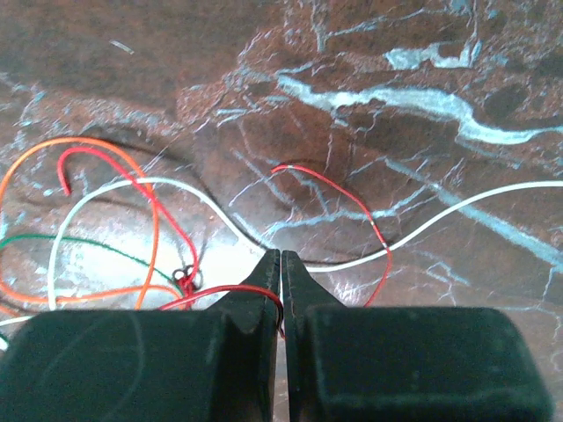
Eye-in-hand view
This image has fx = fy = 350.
spatial distance pixel (x=300, y=199) to pixel (x=345, y=121) (millimetres) = 41
pixel (x=300, y=199) z distance from camera (millimetres) = 165
closer one (pixel (x=434, y=264), pixel (x=345, y=121)) = pixel (x=345, y=121)
